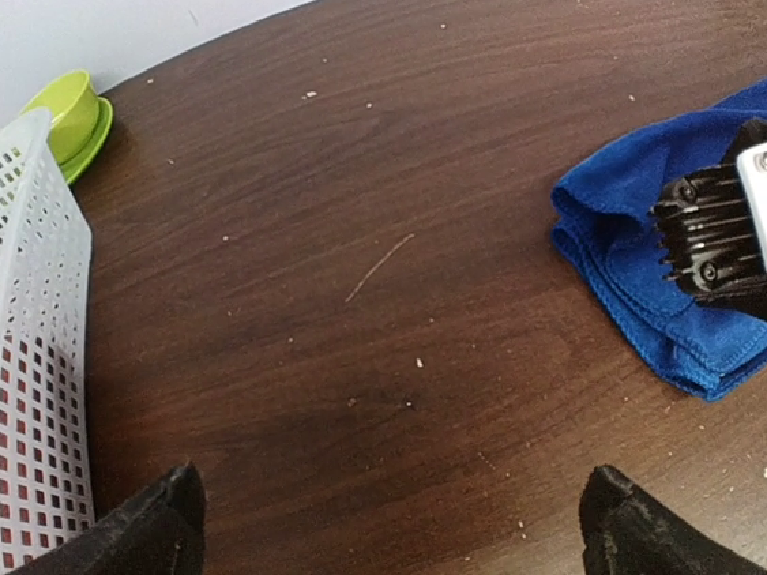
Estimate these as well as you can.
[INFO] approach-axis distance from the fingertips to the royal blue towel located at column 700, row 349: 8.8 centimetres
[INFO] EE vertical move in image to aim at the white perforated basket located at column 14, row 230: Up
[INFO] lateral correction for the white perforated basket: Left
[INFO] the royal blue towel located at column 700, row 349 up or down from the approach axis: Down
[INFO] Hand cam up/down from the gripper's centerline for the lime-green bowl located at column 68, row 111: Up
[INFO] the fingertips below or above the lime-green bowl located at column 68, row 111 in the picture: Below
